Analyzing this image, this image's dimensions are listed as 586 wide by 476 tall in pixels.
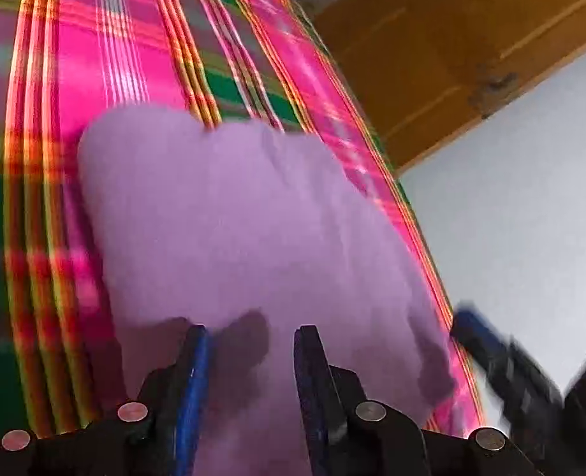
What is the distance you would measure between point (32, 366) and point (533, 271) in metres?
1.381

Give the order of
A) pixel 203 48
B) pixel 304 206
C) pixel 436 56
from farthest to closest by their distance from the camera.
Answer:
pixel 436 56, pixel 203 48, pixel 304 206

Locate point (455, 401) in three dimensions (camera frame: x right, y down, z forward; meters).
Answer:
(0.175, 0.171, 0.366)

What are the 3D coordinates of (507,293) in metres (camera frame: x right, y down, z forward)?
(0.740, 0.189, 1.204)

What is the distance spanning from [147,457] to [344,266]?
0.590 feet

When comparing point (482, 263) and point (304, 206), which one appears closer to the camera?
point (304, 206)

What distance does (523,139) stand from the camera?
121.1 centimetres

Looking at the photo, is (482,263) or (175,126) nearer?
(175,126)

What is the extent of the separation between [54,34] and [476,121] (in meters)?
1.232

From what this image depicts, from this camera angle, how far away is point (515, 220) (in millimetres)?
1214

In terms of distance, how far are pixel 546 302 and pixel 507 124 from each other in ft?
2.113

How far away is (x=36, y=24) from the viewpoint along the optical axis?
0.190 metres

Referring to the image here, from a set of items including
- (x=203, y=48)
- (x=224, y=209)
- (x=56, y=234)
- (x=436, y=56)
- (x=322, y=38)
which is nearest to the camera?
(x=56, y=234)

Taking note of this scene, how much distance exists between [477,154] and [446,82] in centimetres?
29.1

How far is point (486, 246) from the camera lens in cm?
127.8

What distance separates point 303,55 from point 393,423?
1.710ft

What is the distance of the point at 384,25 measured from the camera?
148.9cm

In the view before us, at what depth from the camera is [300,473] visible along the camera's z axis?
5.74 inches

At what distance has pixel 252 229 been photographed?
0.650 feet

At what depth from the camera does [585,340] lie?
99.2 cm

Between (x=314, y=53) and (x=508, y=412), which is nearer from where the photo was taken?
(x=508, y=412)

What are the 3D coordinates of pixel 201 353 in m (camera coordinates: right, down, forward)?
(-0.025, 0.032, 0.104)

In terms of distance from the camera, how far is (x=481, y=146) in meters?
1.320
